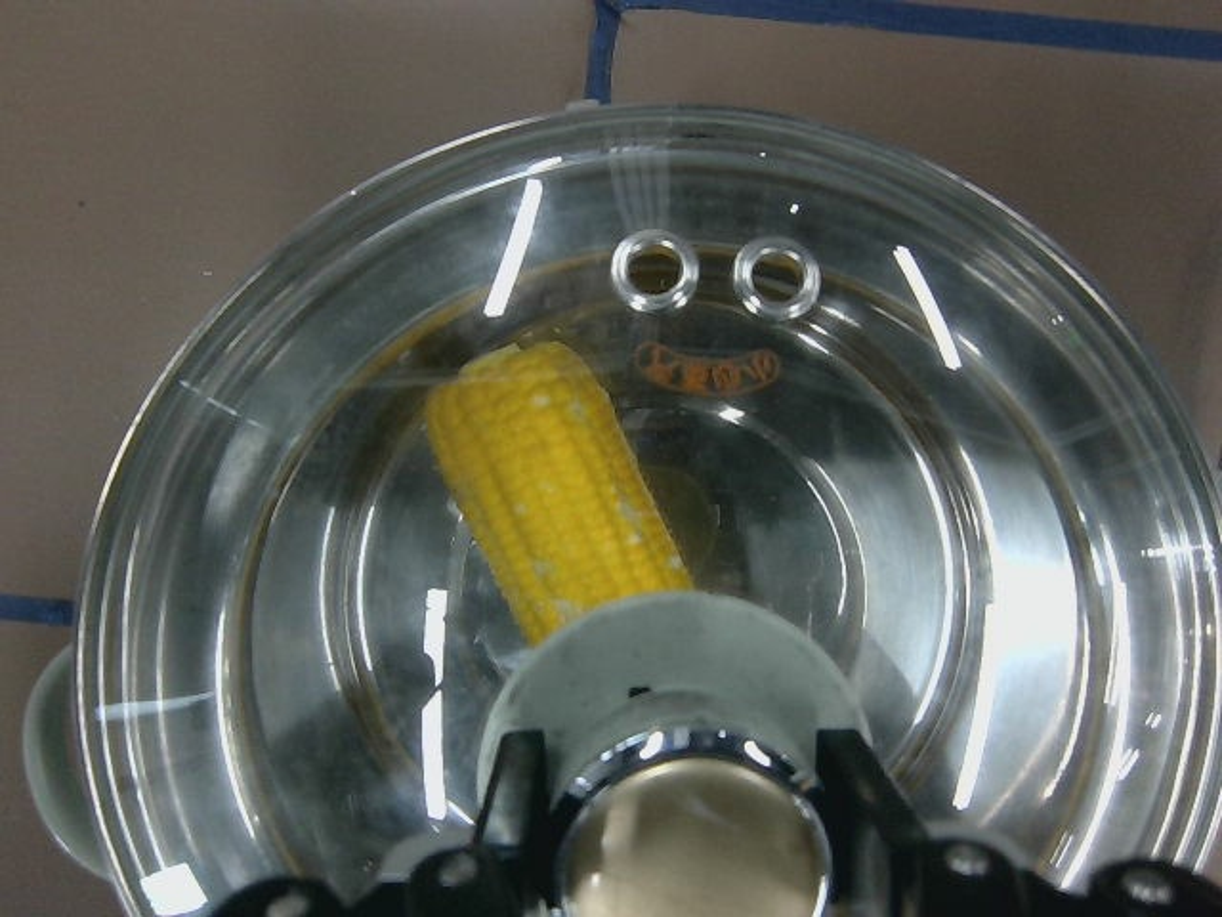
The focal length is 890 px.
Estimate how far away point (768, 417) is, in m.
0.27
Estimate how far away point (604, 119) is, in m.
0.20
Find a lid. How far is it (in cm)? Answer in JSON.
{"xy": [905, 440], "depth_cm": 25.3}
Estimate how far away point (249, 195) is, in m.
0.32
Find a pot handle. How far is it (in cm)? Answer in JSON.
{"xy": [52, 774], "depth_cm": 21.0}
